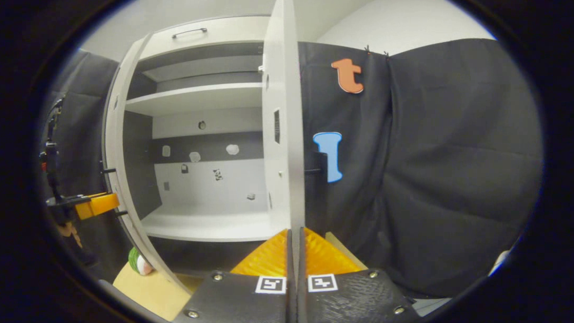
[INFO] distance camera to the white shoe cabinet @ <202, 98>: 18 inches
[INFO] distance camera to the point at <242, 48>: 16 inches
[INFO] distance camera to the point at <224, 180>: 28 inches
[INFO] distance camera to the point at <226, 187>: 28 inches
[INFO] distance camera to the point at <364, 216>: 35 inches
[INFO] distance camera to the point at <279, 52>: 7 inches
